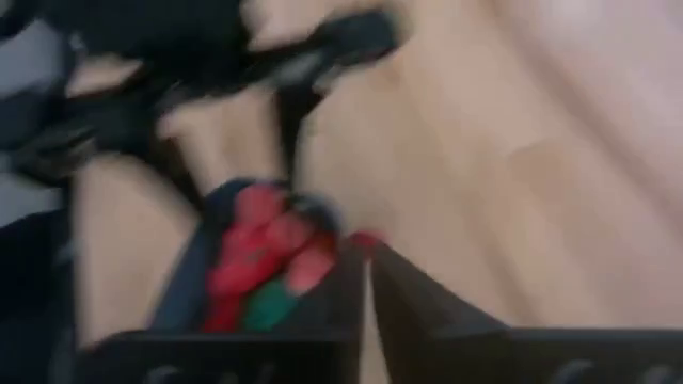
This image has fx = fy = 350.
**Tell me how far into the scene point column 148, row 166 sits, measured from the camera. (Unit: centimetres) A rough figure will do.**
approx. 16 centimetres

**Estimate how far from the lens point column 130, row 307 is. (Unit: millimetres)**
approx. 288 millimetres

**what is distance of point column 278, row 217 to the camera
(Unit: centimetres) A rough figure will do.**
approx. 18 centimetres

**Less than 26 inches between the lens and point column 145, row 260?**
yep

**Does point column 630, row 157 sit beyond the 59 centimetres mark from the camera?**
nope

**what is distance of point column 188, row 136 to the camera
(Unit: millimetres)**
approx. 343 millimetres

